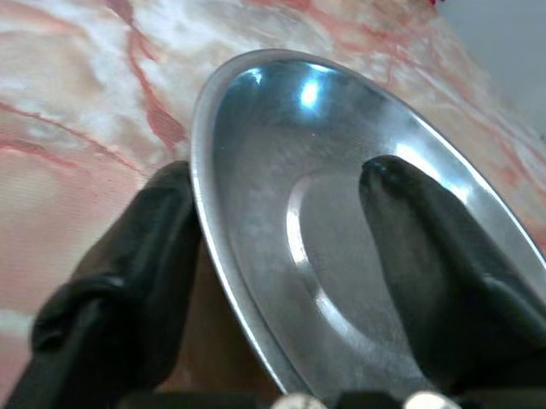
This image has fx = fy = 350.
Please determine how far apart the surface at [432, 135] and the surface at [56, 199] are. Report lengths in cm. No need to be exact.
20
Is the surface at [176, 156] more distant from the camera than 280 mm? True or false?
False.
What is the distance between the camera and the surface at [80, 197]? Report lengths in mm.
106
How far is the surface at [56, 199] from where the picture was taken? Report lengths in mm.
102
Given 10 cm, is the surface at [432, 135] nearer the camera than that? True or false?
False.
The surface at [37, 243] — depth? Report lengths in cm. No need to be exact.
9
